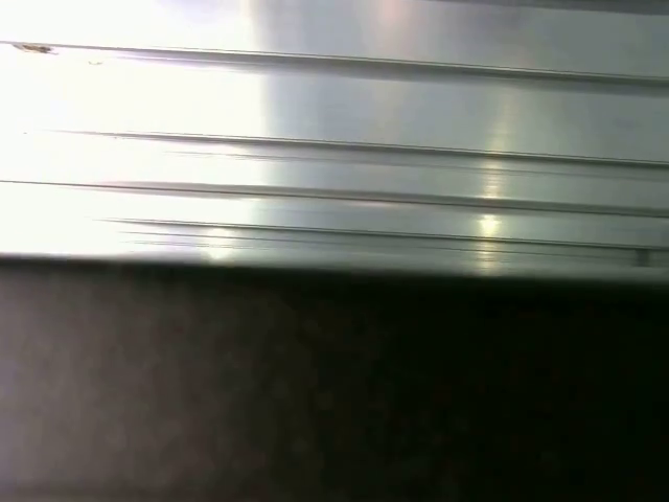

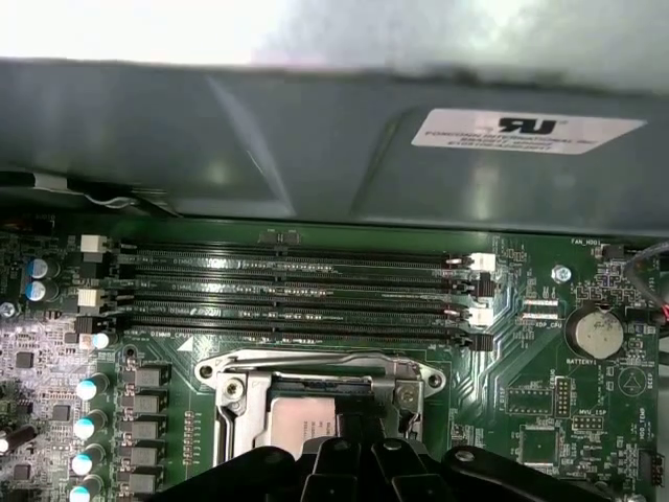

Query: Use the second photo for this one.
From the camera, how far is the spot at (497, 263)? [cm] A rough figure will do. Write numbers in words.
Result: Seventeen centimetres
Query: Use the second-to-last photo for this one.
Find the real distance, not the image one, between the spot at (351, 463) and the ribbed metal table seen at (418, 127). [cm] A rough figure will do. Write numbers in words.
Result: Fifteen centimetres
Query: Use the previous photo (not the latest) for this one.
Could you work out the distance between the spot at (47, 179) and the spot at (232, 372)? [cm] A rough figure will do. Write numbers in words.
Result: Thirteen centimetres
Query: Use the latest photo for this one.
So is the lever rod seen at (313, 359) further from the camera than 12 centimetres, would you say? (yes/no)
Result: Yes
